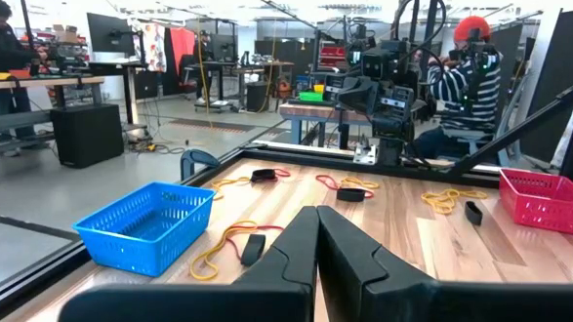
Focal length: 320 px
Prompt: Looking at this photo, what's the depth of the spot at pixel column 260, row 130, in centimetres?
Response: 462.7 cm

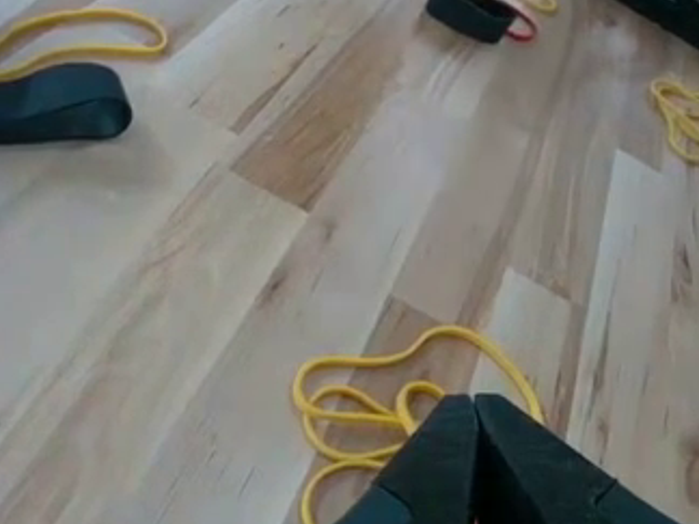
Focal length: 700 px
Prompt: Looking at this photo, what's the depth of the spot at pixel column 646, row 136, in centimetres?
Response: 43.5 cm

